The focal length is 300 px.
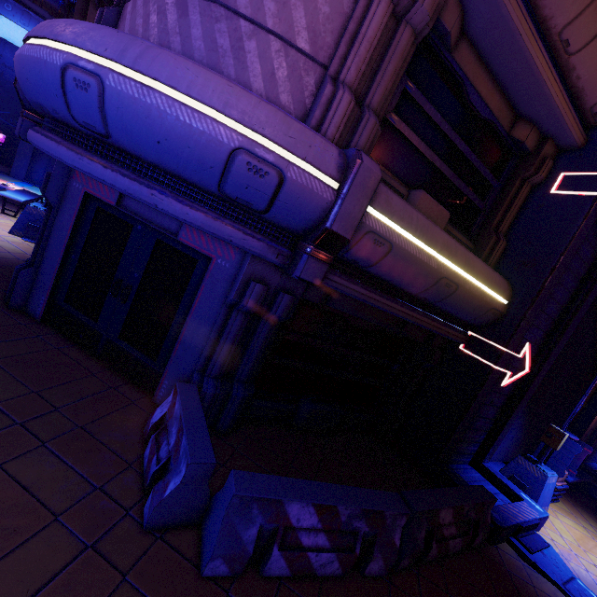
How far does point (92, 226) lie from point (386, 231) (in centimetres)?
511

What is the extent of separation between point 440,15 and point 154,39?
416cm

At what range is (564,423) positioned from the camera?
758cm

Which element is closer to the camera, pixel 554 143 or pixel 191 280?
pixel 191 280

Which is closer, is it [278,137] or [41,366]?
[278,137]

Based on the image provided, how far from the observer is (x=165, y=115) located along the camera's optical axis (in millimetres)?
3141

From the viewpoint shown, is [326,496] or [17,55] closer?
[326,496]

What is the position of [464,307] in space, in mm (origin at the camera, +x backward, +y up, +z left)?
(-5887, -175, -3265)

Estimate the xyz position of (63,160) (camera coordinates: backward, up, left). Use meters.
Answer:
(-3.83, 1.77, 3.01)

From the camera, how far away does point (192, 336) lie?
4.77 metres

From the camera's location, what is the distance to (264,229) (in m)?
3.97

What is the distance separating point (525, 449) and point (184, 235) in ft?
40.8

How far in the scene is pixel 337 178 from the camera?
364 cm

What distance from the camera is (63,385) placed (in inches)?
176

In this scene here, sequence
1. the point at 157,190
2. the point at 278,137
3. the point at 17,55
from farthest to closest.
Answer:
1. the point at 17,55
2. the point at 157,190
3. the point at 278,137

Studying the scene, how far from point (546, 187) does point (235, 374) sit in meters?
7.58

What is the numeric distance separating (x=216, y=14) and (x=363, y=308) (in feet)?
16.6

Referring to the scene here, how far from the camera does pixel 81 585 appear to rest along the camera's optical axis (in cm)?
253

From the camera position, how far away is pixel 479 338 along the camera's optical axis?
6.66m

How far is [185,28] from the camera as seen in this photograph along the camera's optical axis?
396cm

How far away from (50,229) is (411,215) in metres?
6.32

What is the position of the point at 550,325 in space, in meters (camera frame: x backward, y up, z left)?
(-7.19, -0.64, -6.08)

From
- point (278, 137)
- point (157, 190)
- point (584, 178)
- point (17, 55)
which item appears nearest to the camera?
point (278, 137)
